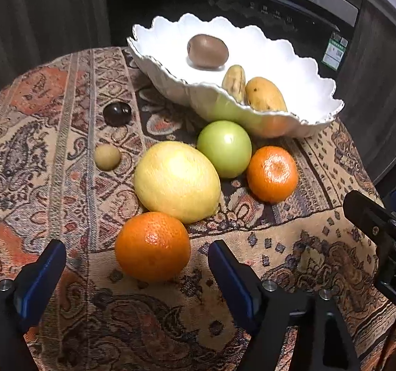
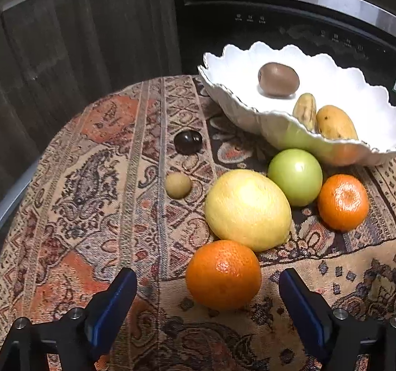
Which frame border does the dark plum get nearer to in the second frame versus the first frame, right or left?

Right

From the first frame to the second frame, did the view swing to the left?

Yes

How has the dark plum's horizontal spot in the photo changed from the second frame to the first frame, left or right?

Left

